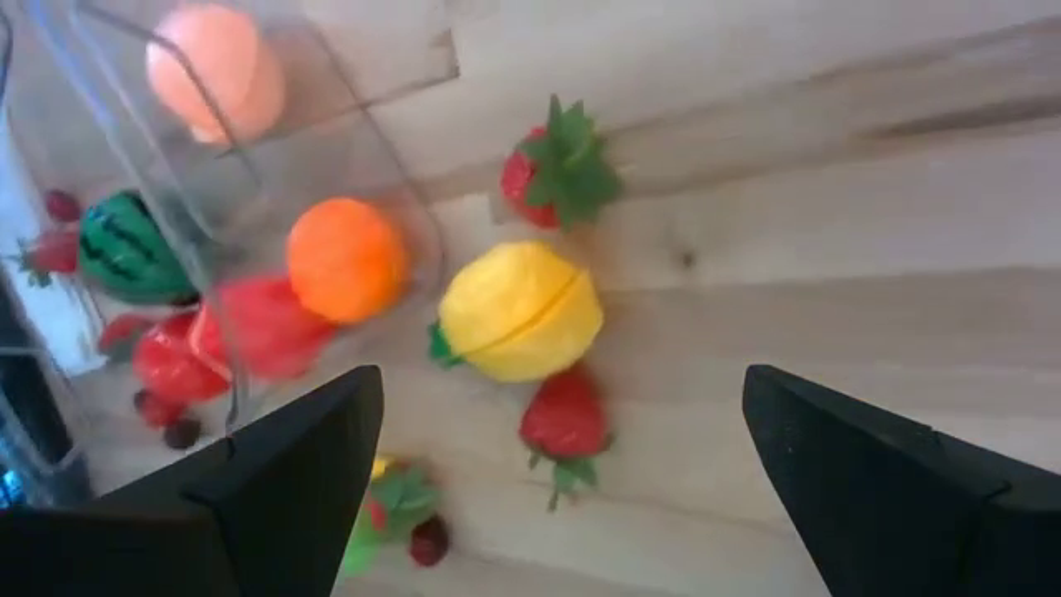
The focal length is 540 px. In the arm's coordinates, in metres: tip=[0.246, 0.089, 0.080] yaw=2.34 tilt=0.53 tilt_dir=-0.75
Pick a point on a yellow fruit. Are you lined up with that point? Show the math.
Yellow fruit: pixel (518, 310)
Going straight down, the gripper lands at: (696, 267)
Error right in the picture ≈ -0.044 m
Error up in the picture ≈ -0.010 m
Picture right, in the arm's axes = (cos(yaw), sin(yaw)) = (cos(2.34), sin(2.34)) = (-0.696, 0.718)
Picture up, in the arm's axes = (-sin(yaw), cos(yaw)) = (-0.718, -0.696)
Move = error right × picture right + error up × picture up = -0.044 × (-0.696, 0.718) + (-0.010) × (-0.718, -0.696) = (0.038, -0.025) m
New position = tip + move = (0.246, 0.089) + (0.038, -0.025) = (0.284, 0.064) m
Length of the move = √(0.038² + (-0.025)²) = 0.045 m
Lined up (within 0.02 m)? 0.045 ≥ 0.02, so no
